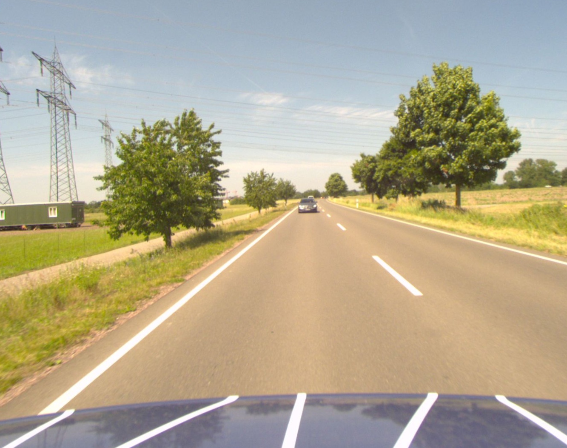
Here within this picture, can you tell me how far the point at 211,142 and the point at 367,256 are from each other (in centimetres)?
1062

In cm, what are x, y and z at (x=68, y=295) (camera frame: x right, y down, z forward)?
(-405, 134, 766)

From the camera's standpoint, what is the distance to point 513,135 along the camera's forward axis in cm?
2231

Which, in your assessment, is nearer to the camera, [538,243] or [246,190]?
[538,243]

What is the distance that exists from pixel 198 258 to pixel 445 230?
420 inches

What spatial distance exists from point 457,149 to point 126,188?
60.3ft

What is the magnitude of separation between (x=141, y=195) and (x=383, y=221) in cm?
1433

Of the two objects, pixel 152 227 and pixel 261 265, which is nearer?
pixel 261 265

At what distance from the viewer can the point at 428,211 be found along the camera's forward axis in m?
25.5

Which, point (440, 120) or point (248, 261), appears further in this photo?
point (440, 120)

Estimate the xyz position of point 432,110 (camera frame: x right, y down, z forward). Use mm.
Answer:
(8658, -6543, 21590)

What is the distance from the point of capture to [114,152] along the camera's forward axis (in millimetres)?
12631

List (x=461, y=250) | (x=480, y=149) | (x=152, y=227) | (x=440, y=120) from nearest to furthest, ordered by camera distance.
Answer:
(x=461, y=250) < (x=152, y=227) < (x=480, y=149) < (x=440, y=120)

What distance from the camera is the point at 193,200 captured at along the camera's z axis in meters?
14.4

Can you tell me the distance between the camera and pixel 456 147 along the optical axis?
20842mm

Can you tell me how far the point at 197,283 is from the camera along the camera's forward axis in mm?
7882

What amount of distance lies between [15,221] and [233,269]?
5363 centimetres

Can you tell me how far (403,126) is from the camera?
24.0m

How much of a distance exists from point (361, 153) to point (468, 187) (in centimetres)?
1768

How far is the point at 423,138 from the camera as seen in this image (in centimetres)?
2251

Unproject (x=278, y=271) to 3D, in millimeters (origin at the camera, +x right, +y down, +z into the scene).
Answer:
(-84, 1057, 8933)

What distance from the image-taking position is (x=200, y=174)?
54.1 ft

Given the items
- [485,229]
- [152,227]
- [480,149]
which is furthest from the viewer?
[480,149]
